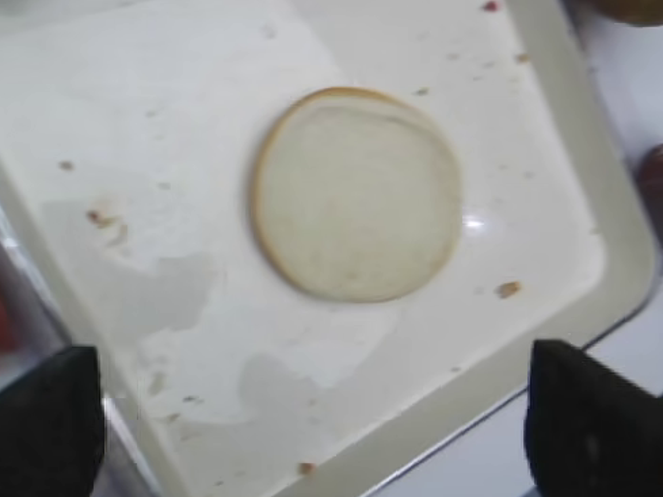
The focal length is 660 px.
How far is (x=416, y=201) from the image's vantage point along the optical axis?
0.299 metres

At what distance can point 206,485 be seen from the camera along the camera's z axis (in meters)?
0.266

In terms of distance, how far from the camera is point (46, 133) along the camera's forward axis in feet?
0.788

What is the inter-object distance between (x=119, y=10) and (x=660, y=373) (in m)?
0.317

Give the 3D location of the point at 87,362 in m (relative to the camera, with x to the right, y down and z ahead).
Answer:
(-0.041, 0.019, 0.111)

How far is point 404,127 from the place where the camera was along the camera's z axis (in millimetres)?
295

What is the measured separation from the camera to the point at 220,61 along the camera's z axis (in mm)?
264

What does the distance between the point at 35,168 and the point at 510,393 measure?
214 mm

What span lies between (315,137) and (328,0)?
0.198ft

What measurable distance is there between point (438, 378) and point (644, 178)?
0.140 meters

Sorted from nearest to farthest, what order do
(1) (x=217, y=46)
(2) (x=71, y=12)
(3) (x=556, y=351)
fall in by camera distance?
1. (3) (x=556, y=351)
2. (2) (x=71, y=12)
3. (1) (x=217, y=46)

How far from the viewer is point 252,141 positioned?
270 millimetres

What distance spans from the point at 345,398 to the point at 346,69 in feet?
0.466

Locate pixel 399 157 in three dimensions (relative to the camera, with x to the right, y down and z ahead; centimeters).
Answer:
(3.0, -4.0, 29.4)

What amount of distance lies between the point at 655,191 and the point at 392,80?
14.0cm

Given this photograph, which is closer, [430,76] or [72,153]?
[72,153]

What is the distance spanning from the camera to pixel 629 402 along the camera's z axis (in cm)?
9.4

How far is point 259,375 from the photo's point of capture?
27.3 cm

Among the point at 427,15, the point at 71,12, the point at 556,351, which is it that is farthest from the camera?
the point at 427,15

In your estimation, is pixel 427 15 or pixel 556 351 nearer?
pixel 556 351

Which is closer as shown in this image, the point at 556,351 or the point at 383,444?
the point at 556,351

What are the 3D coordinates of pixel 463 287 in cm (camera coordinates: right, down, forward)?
(6.1, 1.8, 31.0)

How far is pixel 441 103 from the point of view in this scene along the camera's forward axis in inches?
11.97
